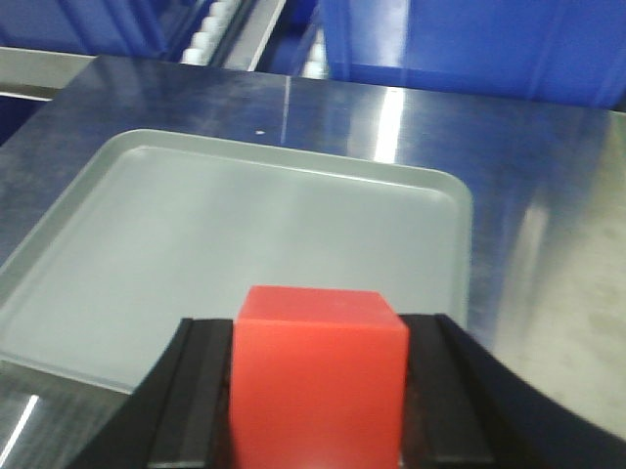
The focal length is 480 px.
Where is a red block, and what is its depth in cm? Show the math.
Position in the image: (320, 354)
Edge pixels: (232, 376), (404, 385)
Size in pixels = √((404 - 232)² + (385 - 376)²) = 172 px
Physical size ≈ 3.3 cm
Distance from the camera = focal length · physical size / size in pixels = 480 · 3.3 / 172 = 9.2 cm
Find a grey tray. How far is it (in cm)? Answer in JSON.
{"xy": [172, 222], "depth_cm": 38.4}
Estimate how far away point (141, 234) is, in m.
0.38
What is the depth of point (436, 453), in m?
0.07
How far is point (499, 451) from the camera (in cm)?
7.2
